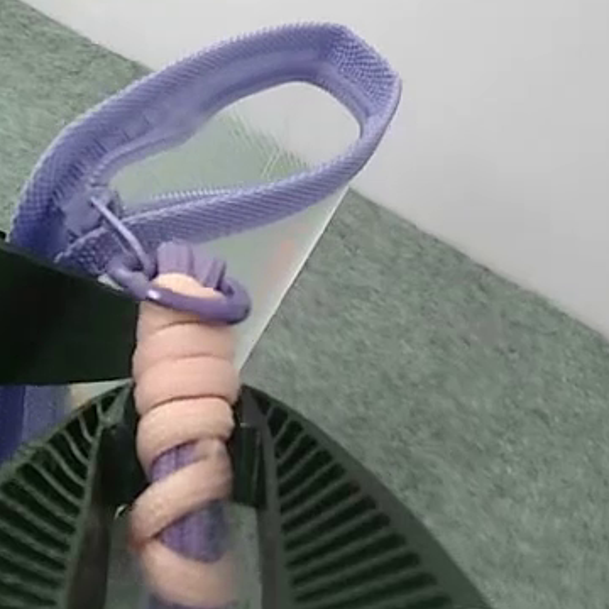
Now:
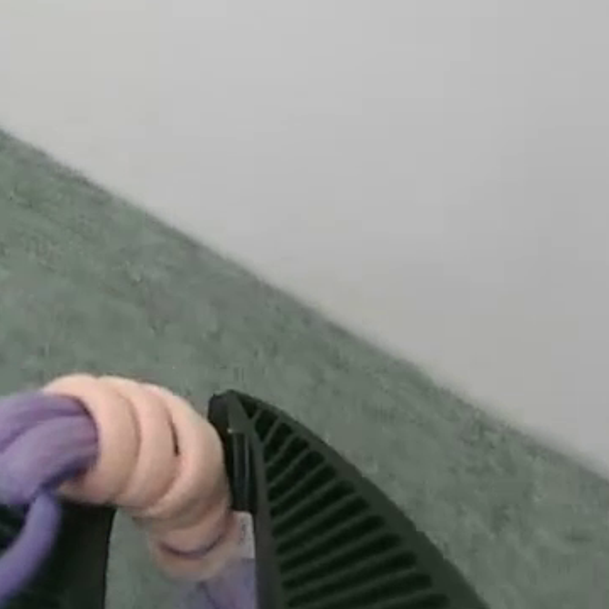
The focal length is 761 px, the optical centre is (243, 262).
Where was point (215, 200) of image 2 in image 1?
[393, 166]
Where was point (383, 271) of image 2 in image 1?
[522, 212]
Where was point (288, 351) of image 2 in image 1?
[448, 274]
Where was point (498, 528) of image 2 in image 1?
out of view
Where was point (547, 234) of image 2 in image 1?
out of view
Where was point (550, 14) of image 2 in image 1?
out of view
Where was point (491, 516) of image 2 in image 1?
out of view
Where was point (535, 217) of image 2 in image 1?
out of view
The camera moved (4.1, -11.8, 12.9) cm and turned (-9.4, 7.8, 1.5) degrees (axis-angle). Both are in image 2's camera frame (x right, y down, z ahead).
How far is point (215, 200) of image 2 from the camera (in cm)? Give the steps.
Same point in image 1: (393, 166)
Lens distortion: small
With the camera's turn undone = (393, 166) rotated by (9.4, -7.8, -1.5) degrees = (286, 35)
Shift in y = 35 - 200 = -165 px
Pixels from centre = 35 - 262 = -227 px
Depth = (focal length · move down - pixels from centre · move ahead) / shift = (761 · (-11.8) - (-227) · 12.9) / (-165) = (-8979.8 - (-2928.3)) / (-165) = -6051.5 / (-165) = 36.7 cm
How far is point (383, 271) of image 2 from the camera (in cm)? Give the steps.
Same point in image 1: (522, 212)
Lens distortion: small
With the camera's turn undone = (522, 212) rotated by (9.4, -7.8, -1.5) degrees = (412, 83)
Shift in y = 83 - 271 = -188 px
Pixels from centre = 83 - 262 = -179 px
Depth = (focal length · move down - pixels from centre · move ahead) / shift = (761 · (-11.8) - (-179) · 12.9) / (-188) = (-8979.8 - (-2309.1)) / (-188) = -6670.7 / (-188) = 35.5 cm
